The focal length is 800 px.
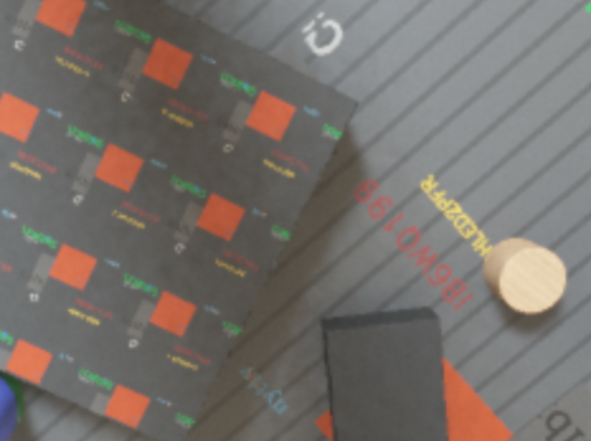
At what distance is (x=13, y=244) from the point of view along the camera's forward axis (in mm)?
368

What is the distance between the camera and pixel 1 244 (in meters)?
0.37

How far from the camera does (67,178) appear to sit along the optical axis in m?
0.37

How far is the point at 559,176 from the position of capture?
447 mm

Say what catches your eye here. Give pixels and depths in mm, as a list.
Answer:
- cylinder (523, 274): 423 mm
- box (46, 166): 364 mm

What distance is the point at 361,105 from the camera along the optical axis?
1.419 feet

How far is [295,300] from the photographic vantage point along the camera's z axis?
1.465ft
